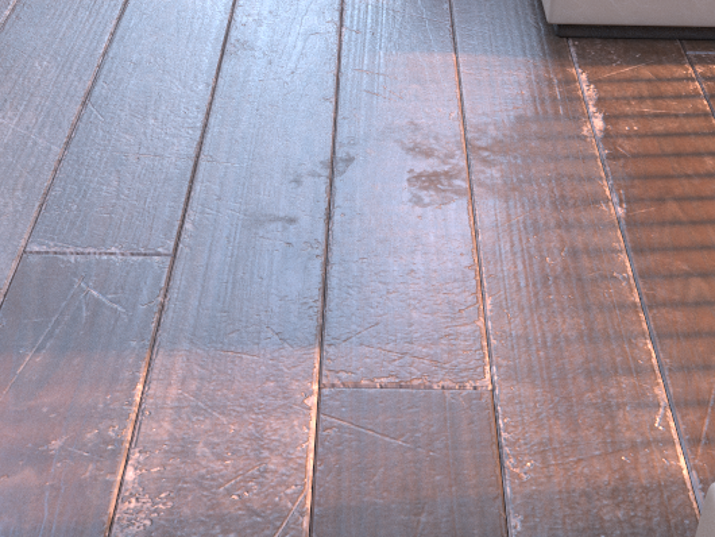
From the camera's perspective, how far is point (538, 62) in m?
3.26

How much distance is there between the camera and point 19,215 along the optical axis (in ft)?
8.67

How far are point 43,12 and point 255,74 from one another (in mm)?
740

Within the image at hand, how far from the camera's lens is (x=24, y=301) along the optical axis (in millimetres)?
2397

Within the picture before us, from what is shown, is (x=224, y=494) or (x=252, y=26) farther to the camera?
(x=252, y=26)

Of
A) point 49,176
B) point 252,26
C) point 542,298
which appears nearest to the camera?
point 542,298

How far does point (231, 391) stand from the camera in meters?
2.19

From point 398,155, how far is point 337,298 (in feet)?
1.88

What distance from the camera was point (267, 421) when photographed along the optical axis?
2.13 meters

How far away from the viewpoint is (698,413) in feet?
7.06

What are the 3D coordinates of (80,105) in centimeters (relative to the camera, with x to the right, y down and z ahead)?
(-70, -41, 304)

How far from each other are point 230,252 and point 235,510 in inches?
28.4

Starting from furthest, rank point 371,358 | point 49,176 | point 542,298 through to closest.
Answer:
point 49,176 > point 542,298 > point 371,358

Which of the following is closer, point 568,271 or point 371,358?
point 371,358

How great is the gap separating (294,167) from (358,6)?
0.92m

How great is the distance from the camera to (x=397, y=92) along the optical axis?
3117mm

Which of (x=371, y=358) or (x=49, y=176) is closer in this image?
(x=371, y=358)

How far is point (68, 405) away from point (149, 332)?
0.24 m

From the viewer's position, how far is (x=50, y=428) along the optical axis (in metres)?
2.11

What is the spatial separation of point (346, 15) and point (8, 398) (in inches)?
68.8

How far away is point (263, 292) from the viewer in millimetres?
2430

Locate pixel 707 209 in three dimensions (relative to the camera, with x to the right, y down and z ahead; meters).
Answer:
(0.79, -0.13, 2.69)

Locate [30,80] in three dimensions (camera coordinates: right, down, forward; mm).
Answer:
(-859, -494, 3149)
